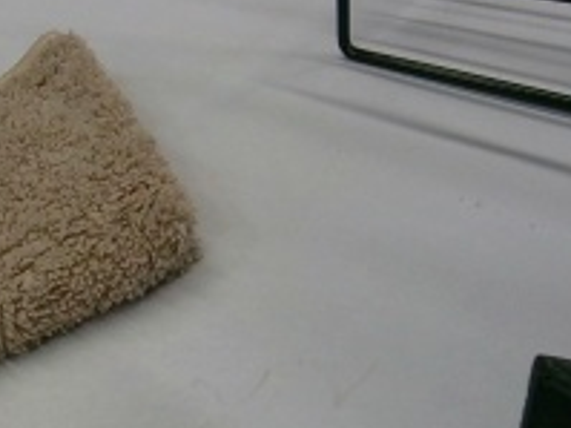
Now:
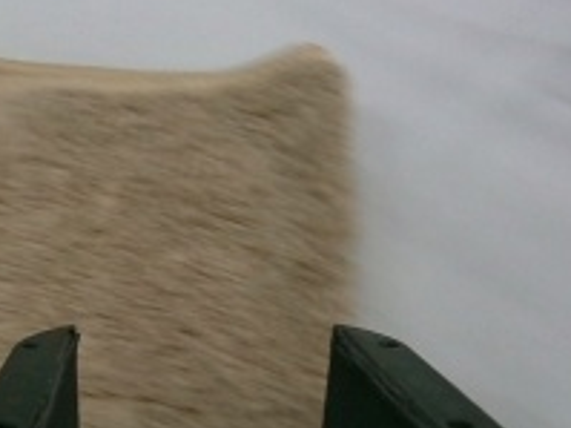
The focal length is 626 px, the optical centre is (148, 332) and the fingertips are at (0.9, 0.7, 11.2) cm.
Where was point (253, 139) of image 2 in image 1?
[40, 95]
